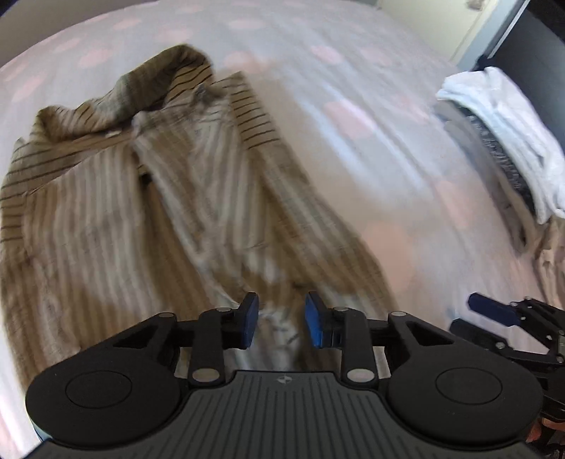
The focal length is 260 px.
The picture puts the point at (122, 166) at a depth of 7.1 in.
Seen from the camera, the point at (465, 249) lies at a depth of 10.2 in.
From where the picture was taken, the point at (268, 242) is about 7.8 in away.
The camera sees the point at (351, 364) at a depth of 2.6 in.
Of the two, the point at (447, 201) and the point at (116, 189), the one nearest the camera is the point at (116, 189).
